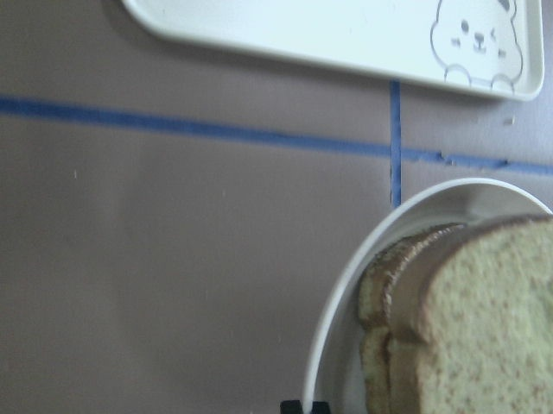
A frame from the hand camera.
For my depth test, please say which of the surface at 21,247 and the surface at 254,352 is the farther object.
surface at 254,352

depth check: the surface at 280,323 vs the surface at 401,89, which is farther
surface at 401,89

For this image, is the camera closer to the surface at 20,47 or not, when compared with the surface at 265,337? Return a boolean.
true

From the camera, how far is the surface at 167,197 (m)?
0.250

